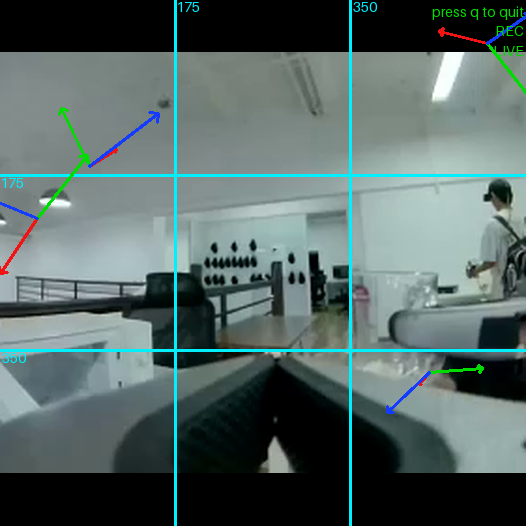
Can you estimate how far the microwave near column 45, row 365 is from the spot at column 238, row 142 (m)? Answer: 3.74
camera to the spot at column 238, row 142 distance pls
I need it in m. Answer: 3.82
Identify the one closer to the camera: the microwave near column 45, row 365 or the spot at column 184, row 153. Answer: microwave near column 45, row 365
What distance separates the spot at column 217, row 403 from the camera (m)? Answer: 0.08
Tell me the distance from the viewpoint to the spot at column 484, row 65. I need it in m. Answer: 2.19
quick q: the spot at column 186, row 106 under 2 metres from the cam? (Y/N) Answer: N
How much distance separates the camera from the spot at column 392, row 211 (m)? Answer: 3.39
